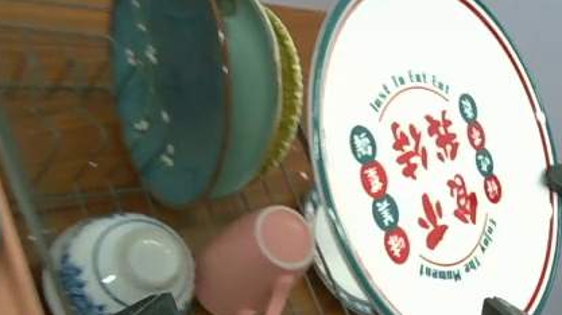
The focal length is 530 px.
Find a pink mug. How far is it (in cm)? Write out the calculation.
Position in the image: (248, 271)
Edges: (222, 234), (286, 297)
Apparent size = √((286 - 222)² + (297 - 234)²) = 90 px
Actual size ≈ 7.7 cm
Depth = focal length × actual size / apparent size = 530 × 7.7 / 90 = 45.3 cm
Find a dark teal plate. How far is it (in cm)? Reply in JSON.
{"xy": [167, 53], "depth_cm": 44.1}
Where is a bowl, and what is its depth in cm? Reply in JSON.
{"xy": [117, 260], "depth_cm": 38.3}
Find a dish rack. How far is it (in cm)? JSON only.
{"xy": [39, 38], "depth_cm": 49.9}
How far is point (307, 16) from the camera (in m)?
0.808
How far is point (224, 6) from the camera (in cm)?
42.3
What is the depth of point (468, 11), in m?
0.289
